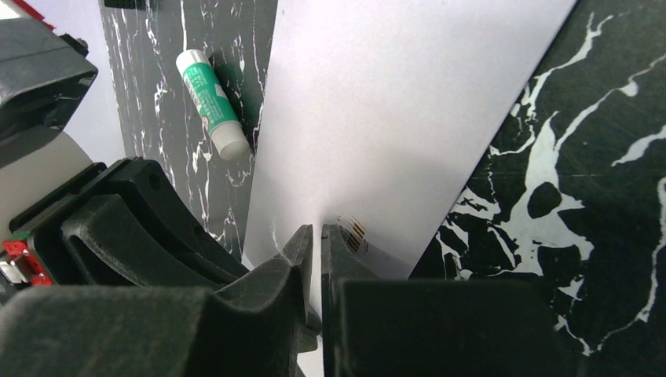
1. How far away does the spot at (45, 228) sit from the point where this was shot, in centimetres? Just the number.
11.2
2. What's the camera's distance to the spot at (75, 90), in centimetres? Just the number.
12.3
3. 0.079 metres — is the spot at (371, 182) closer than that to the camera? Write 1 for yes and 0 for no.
0
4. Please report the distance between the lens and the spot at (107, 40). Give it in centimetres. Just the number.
48.1
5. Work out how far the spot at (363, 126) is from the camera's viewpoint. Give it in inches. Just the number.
4.9
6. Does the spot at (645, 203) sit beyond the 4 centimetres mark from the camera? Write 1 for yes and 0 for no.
1
